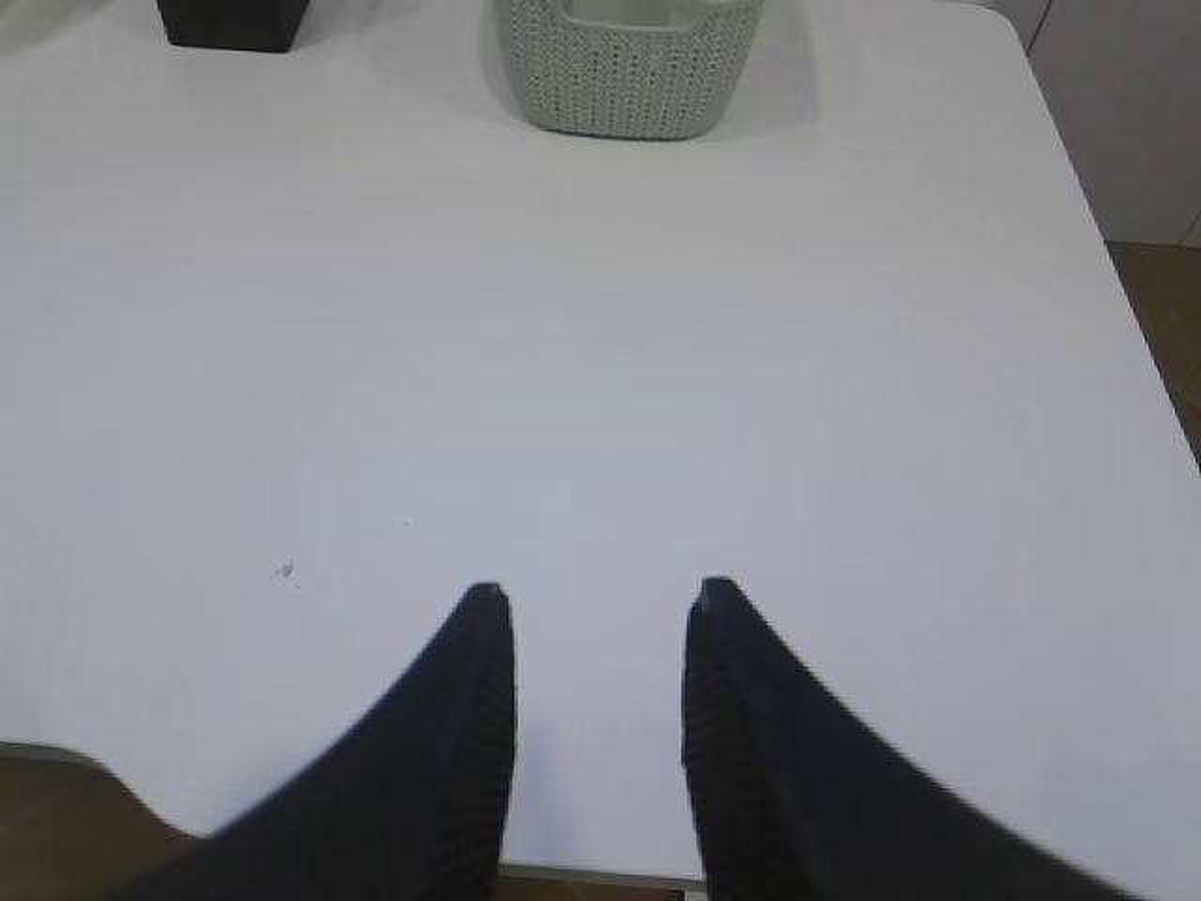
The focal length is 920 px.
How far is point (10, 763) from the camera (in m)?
0.327
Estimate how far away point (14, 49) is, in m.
0.555
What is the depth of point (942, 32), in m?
0.634
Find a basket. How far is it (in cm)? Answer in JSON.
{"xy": [629, 66], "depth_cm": 49.1}
